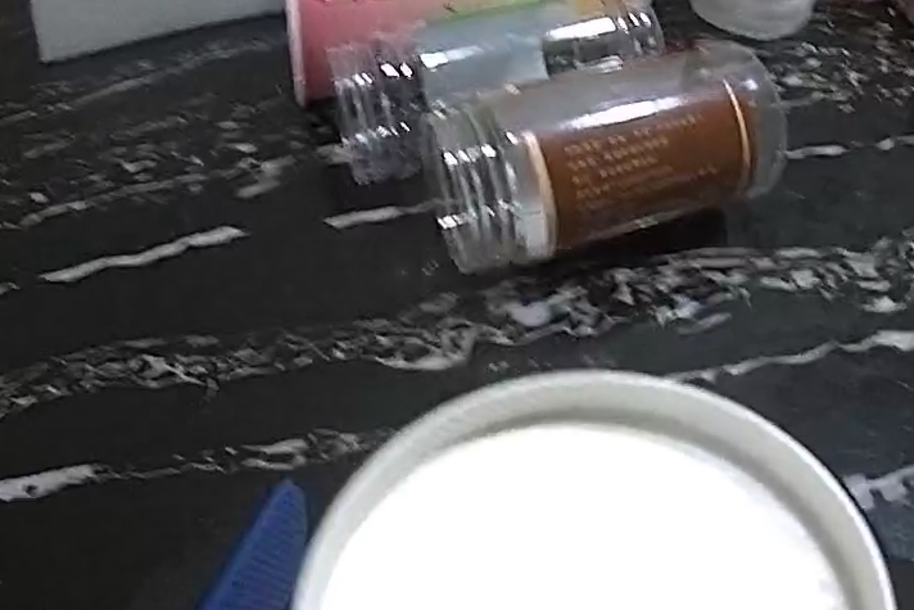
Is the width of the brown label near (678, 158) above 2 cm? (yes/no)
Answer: yes
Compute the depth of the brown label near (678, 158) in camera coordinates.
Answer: 25.9 cm
